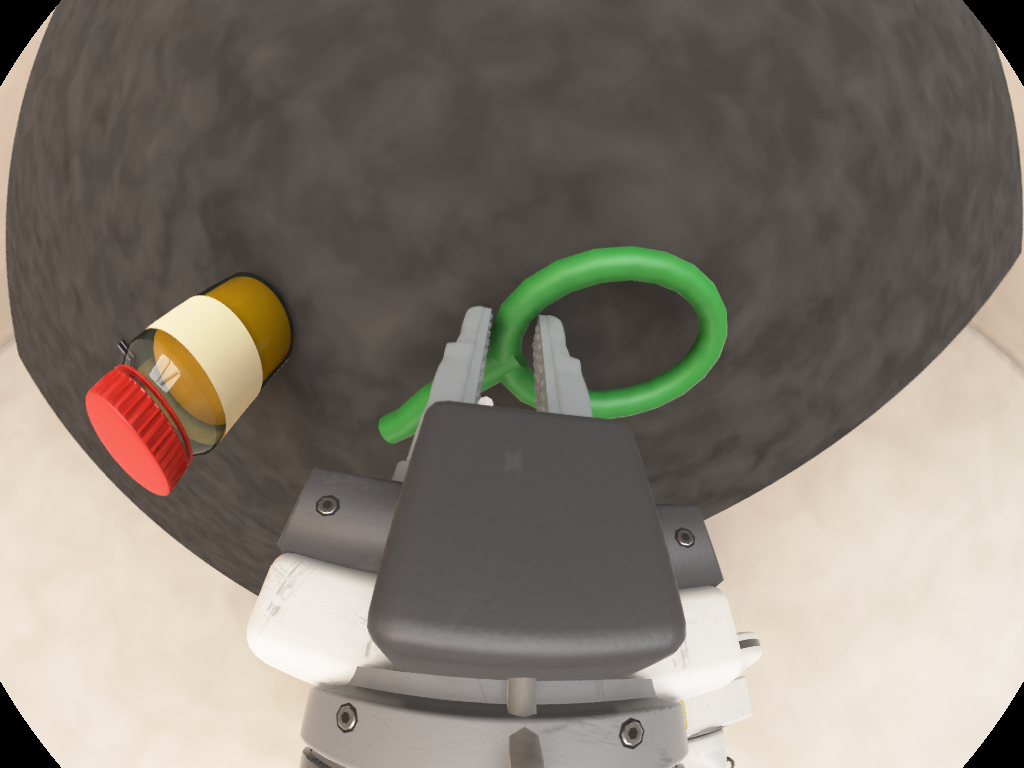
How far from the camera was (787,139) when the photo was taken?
12.6 centimetres

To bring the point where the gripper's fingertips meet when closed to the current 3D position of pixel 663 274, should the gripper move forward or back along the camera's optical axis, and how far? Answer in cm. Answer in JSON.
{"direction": "back", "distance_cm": 2.5}

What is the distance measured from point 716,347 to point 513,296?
0.350 feet

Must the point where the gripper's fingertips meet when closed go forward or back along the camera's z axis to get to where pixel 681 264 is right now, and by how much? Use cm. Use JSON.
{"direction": "back", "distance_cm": 2.5}

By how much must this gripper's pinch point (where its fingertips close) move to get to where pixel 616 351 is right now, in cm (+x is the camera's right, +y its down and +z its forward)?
(6.3, 0.7, 4.5)

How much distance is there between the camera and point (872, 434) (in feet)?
3.366

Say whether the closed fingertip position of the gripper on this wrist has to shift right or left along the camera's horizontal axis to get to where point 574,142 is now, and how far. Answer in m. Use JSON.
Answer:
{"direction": "right", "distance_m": 0.030}

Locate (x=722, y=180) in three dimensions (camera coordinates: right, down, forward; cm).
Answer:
(11.4, -11.0, 14.8)

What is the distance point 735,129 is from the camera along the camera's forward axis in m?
0.130

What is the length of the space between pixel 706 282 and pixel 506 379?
108 millimetres

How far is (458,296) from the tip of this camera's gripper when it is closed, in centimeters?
4.6

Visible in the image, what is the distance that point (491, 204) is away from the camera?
0.165m

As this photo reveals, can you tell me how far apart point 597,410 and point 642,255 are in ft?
0.276

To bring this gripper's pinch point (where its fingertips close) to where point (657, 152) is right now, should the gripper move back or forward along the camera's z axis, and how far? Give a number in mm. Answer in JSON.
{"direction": "back", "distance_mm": 23}

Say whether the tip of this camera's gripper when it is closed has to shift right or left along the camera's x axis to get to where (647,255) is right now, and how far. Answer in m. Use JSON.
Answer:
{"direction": "right", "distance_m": 0.058}

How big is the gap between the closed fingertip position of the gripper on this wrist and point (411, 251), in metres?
0.072

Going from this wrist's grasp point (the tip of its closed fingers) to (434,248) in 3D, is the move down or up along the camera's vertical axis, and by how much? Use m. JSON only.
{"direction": "up", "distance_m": 0.046}

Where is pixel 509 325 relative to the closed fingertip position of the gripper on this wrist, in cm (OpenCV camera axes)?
(-0.2, 0.1, -0.9)

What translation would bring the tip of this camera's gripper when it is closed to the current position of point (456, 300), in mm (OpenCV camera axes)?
(-32, -20, 29)

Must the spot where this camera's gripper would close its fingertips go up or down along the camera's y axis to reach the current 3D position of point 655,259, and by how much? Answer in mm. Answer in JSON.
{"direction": "up", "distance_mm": 27}
